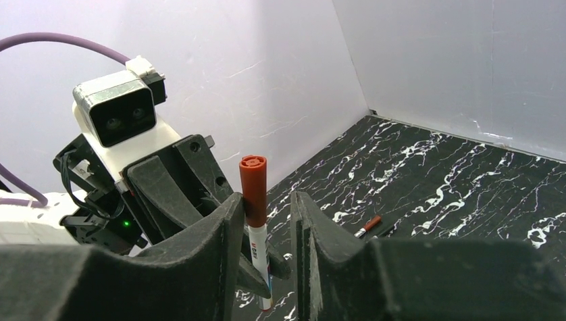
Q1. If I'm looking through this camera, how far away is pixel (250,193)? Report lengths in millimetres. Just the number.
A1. 138

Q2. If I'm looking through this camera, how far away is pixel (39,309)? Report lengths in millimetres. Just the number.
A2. 29

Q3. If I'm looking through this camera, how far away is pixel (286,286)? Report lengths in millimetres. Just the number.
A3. 584

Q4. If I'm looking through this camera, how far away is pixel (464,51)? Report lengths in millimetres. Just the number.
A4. 602

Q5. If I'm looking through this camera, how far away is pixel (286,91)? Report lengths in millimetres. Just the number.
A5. 838

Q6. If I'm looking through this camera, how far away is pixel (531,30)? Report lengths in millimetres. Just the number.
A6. 486

